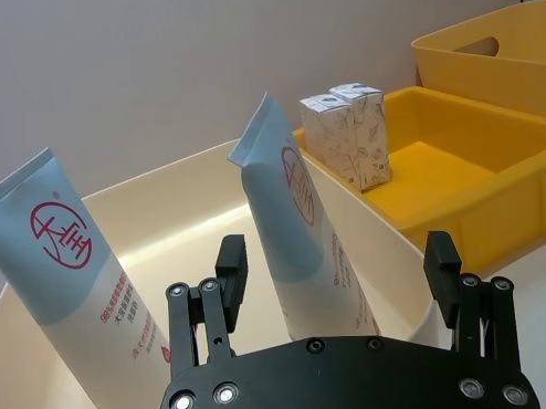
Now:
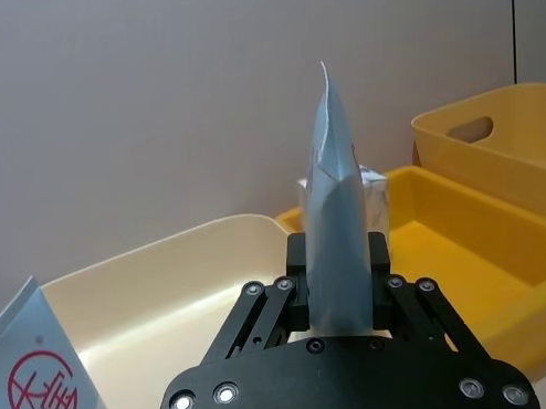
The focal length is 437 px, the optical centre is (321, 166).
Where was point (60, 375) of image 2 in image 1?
[75, 225]
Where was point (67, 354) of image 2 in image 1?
[82, 212]
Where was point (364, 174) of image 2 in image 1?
[359, 89]
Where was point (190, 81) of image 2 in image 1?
[192, 8]
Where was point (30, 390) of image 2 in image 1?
[49, 227]
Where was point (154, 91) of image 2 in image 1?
[158, 18]
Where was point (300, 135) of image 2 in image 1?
[301, 59]
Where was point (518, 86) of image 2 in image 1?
[524, 4]
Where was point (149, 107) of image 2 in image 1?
[156, 34]
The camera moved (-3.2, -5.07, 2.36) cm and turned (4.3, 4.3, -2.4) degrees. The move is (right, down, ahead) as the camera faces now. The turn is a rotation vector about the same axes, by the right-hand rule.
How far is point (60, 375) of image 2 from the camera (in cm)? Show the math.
Same point in image 1: (75, 225)
Lens distortion: small
Corrected for the turn = (75, 225) rotated by (-4.3, -4.3, 2.4) degrees = (23, 251)
Disparity in y = 251 − 375 = -124 px
Pixels from centre = 251 − 166 = 85 px
Depth = (focal length × move down − pixels from centre × move ahead) ÷ disparity = (437 × (-5.07) − 85 × 2.36) ÷ (-124) = (-2215.59 − 200.6) ÷ (-124) = -2416.19 ÷ (-124) = 19.5 cm
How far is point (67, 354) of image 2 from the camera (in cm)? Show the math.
Same point in image 1: (82, 212)
Lens distortion: small
Corrected for the turn = (82, 212) rotated by (-4.3, -4.3, 2.4) degrees = (32, 237)
Disparity in y = 237 − 354 = -117 px
Pixels from centre = 237 − 166 = 71 px
Depth = (focal length × move down − pixels from centre × move ahead) ÷ disparity = (437 × (-5.07) − 71 × 2.36) ÷ (-117) = (-2215.59 − 167.56) ÷ (-117) = -2383.15 ÷ (-117) = 20.4 cm
